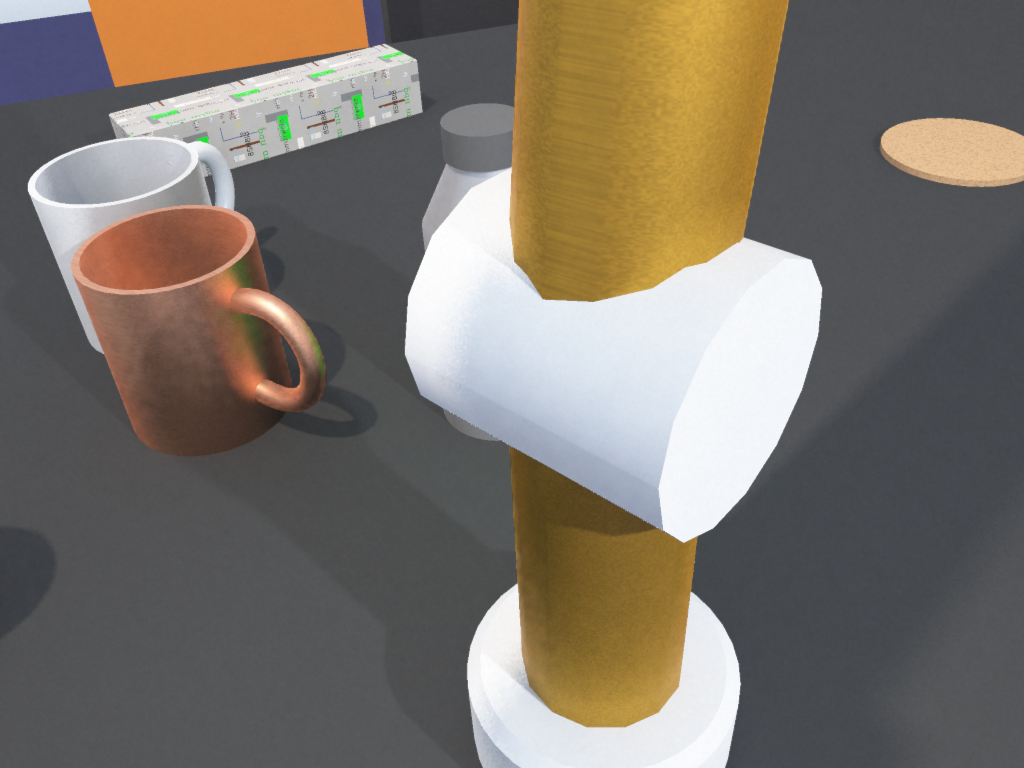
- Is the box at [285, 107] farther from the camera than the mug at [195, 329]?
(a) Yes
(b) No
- a
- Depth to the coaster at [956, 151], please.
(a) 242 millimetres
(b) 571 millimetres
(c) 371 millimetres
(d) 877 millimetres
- b
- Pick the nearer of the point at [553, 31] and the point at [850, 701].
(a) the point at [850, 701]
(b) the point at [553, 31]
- b
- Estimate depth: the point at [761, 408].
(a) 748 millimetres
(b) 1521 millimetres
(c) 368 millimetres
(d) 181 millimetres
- d
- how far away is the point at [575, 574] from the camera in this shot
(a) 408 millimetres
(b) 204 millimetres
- b
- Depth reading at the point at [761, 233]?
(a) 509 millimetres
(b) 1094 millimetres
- a
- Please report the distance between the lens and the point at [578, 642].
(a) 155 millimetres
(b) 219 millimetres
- b
